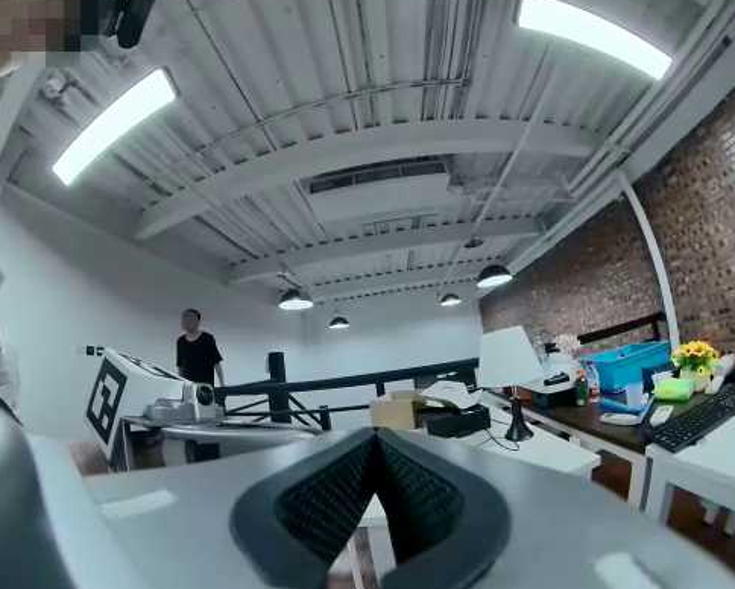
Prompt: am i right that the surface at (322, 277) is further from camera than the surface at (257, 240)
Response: yes

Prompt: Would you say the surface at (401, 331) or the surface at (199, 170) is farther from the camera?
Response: the surface at (401, 331)

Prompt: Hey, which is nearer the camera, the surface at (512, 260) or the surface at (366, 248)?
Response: the surface at (366, 248)

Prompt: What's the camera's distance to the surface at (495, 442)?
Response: about 0.59 metres

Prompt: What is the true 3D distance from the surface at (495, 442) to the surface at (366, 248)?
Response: about 3.28 metres

